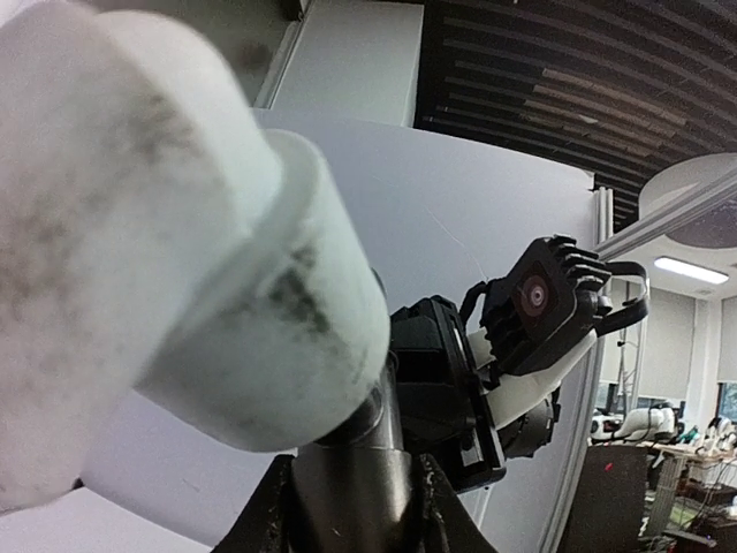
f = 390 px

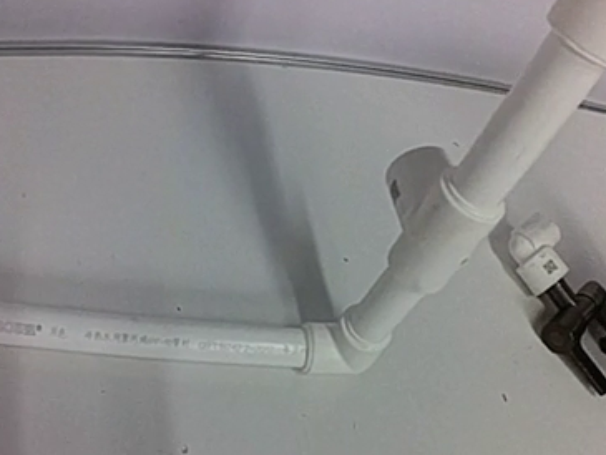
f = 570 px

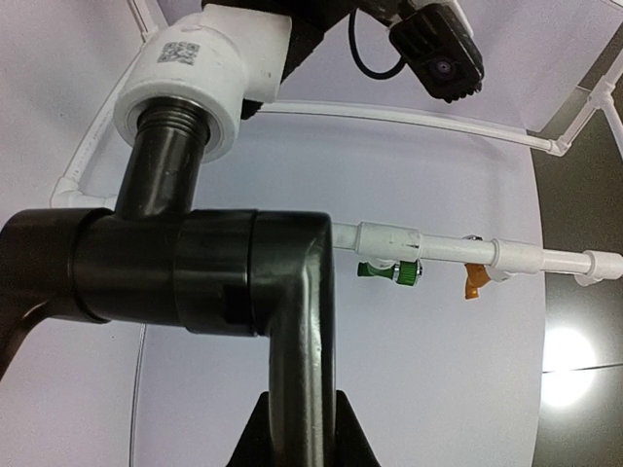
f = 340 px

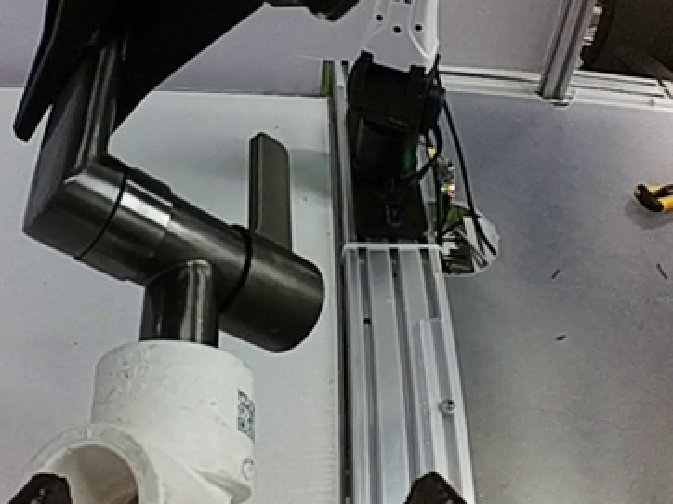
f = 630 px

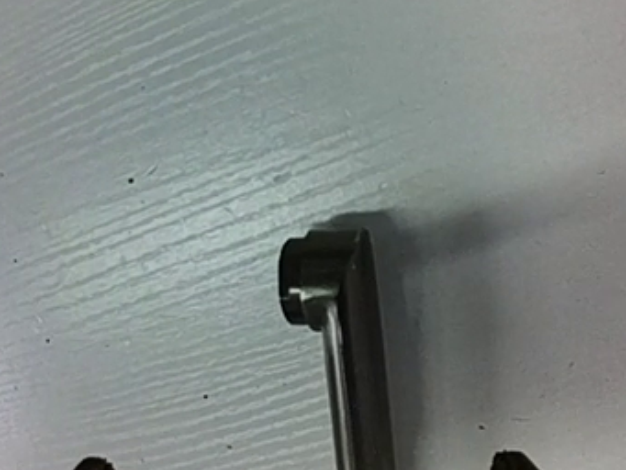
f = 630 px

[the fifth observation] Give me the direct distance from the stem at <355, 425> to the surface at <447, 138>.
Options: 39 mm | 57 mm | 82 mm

82 mm

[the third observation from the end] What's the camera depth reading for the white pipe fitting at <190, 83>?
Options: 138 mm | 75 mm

75 mm

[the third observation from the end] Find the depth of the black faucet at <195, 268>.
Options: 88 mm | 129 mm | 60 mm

60 mm

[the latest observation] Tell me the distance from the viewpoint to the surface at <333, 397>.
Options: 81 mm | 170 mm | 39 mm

170 mm

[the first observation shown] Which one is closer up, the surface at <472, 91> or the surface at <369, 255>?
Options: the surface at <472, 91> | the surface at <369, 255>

the surface at <369, 255>

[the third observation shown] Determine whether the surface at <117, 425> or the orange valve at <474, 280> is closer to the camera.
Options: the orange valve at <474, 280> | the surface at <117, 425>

the orange valve at <474, 280>

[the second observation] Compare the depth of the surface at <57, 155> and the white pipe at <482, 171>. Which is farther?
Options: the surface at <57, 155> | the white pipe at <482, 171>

the surface at <57, 155>

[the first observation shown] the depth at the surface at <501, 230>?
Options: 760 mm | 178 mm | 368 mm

760 mm

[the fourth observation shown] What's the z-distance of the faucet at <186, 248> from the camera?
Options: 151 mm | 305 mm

151 mm

